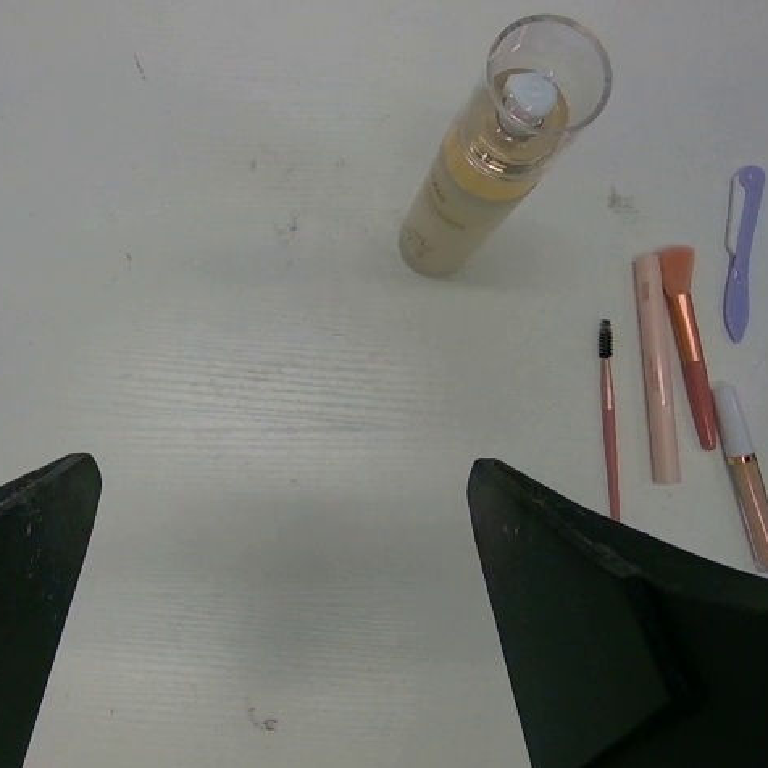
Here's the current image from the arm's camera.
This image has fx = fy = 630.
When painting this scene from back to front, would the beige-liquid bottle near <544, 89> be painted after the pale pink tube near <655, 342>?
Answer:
yes
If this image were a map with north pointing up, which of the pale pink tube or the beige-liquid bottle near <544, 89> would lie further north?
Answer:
the beige-liquid bottle
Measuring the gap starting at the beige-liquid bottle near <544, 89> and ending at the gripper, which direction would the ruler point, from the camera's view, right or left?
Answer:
left
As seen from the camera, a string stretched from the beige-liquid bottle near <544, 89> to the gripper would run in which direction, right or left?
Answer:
left
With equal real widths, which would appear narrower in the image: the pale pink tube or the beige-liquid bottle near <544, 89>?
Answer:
the pale pink tube
